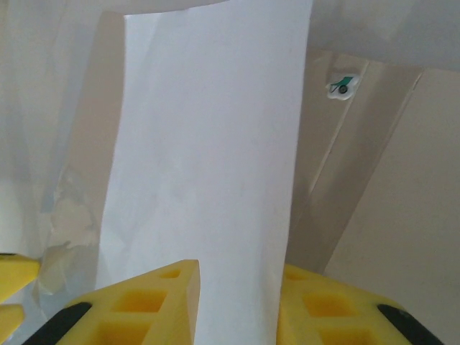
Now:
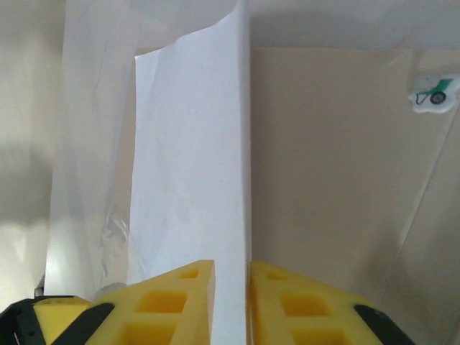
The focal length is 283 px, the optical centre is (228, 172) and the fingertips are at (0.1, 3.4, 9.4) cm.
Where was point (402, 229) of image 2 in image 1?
[312, 180]
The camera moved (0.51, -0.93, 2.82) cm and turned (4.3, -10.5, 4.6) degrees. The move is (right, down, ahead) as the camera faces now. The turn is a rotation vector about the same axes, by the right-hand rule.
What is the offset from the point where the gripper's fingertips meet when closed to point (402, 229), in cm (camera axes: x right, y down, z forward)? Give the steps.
In image 1: (312, 180)
Lens distortion: small
Without the rotation = (312, 180) rotated by (-4.3, 10.5, -4.6) degrees = (374, 193)
Parallax in y = 193 − 229 = -36 px
Pixels from centre = 193 − 172 = 21 px
Depth = (focal length × move down − pixels from centre × move ahead) ÷ parallax = (283 × (-0.93) − 21 × 2.82) ÷ (-36) = (-263.19 − 59.22) ÷ (-36) = -322.41 ÷ (-36) = 9.0 cm
Right of the camera = (x − centre x) × depth ÷ focal length = (402 − 228) × 9.0 ÷ 283 = 5.5 cm
Down from the camera = (y − centre y) × depth ÷ focal length = (229 − 172) × 9.0 ÷ 283 = 1.8 cm
From the fingertips = (right, down, depth) − fingertips = (5.5, 1.8, 9.0) − (0.1, 3.4, 9.4) = (5.4, -1.6, -0.4) cm
Between the fingers? no
